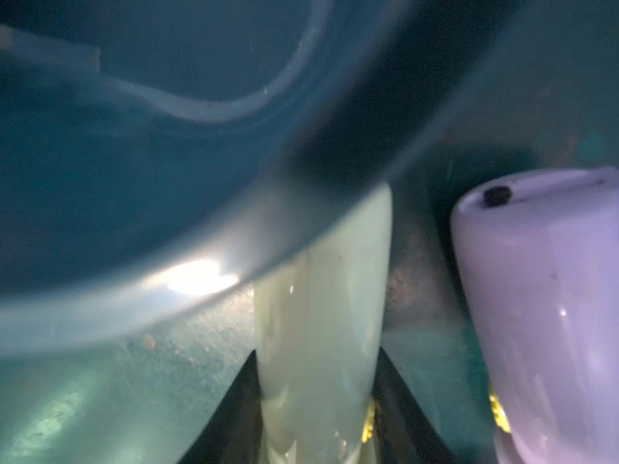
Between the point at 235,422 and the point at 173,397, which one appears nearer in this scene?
the point at 235,422

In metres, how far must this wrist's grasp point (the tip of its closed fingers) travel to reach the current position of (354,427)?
0.021

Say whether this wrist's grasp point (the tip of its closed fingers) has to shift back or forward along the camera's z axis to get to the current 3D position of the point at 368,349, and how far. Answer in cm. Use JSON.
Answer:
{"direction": "back", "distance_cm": 2.0}

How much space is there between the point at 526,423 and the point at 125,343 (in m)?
0.146

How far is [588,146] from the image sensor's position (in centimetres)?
7.6

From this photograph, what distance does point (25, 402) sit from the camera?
13.0 cm

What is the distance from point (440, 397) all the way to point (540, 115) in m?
0.107

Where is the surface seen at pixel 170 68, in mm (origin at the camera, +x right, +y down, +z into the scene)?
(-40, -44, 73)

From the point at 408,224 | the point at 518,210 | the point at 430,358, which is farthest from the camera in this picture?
the point at 430,358

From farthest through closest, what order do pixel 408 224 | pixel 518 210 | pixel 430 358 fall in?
pixel 430 358
pixel 408 224
pixel 518 210

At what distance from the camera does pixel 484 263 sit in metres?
0.067

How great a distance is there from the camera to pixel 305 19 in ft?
0.221

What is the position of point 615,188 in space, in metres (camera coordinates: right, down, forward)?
(0.063, -0.008, 0.053)

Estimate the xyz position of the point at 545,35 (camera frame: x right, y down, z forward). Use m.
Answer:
(0.061, -0.048, 0.067)

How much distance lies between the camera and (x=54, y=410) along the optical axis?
0.132m

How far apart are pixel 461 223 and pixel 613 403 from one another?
0.051 m

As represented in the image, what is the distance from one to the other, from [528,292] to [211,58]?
99mm

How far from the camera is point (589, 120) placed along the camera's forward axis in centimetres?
7.3

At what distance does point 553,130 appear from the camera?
0.245 ft

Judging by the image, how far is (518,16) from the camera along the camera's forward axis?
0.214ft

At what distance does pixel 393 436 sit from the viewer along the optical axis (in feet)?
0.234

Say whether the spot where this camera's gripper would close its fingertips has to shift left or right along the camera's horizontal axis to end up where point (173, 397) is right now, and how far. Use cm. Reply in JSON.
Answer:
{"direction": "left", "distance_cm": 6.8}

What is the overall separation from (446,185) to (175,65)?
0.286ft

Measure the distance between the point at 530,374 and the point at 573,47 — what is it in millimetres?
81

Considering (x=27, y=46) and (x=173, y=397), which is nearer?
(x=27, y=46)

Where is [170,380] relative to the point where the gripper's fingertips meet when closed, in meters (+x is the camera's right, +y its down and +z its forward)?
(-0.068, 0.015, 0.024)

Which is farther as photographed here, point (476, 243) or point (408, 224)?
point (408, 224)
